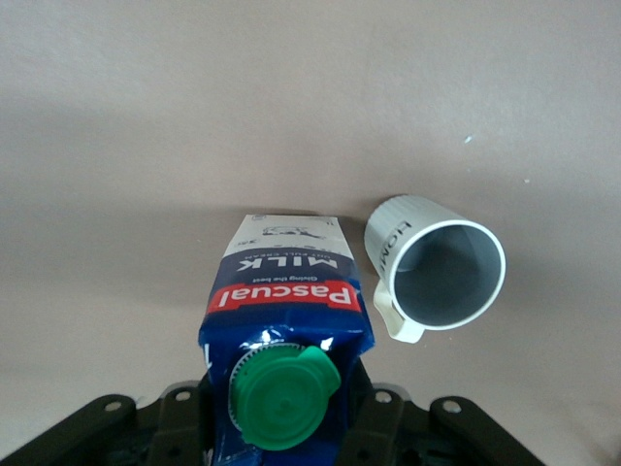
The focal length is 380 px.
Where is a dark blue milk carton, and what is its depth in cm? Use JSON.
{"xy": [285, 329], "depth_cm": 12.3}
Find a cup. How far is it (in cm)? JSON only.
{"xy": [439, 261], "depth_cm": 31.9}
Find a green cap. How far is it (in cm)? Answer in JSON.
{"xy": [283, 387], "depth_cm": 11.6}
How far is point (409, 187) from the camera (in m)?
0.330
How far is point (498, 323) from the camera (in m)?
0.383
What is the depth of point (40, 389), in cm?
36.0
